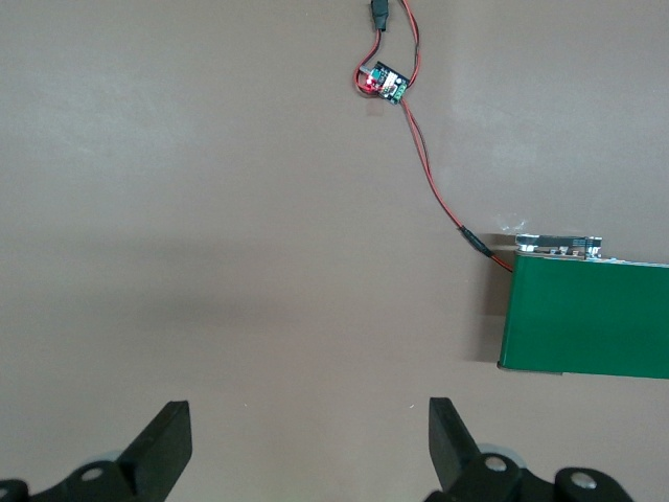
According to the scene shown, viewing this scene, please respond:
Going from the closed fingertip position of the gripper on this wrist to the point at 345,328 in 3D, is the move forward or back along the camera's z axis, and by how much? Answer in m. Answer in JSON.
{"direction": "forward", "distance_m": 0.425}

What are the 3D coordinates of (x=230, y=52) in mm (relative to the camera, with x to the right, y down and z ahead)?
(-140, -264, 523)

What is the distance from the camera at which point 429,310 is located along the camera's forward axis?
58.3 cm

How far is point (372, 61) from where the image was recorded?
0.524 meters

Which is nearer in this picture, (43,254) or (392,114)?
(392,114)

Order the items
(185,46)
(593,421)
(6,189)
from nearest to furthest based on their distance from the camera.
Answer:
(185,46), (6,189), (593,421)

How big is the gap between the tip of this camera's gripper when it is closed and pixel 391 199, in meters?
0.424

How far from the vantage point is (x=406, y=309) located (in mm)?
583

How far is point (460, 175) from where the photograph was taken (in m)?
0.549

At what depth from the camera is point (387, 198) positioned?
555 millimetres

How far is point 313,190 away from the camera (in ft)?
1.818

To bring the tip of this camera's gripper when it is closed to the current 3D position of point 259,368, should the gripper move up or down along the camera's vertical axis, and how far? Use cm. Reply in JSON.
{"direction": "down", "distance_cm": 10.6}

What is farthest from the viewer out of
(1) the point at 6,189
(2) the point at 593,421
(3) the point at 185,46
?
(2) the point at 593,421

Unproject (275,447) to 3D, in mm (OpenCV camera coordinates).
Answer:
(-97, 297, 625)

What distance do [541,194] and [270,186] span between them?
0.373m

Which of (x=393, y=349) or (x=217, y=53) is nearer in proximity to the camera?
(x=217, y=53)

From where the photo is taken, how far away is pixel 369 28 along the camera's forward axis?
0.517 m

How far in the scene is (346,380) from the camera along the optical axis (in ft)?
1.981

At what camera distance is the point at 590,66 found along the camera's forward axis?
0.523 metres

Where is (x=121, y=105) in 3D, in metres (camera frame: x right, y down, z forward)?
(-0.288, -0.201, 0.536)

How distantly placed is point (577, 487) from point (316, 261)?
1.602 ft

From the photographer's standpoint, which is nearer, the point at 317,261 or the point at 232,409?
the point at 317,261

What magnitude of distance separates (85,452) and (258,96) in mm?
601

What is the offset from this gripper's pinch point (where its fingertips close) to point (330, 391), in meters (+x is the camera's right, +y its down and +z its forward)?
(0.000, 0.142, 0.443)

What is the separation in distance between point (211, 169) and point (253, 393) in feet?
1.092

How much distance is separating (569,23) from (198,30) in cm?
47.7

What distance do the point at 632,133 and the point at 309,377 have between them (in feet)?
1.839
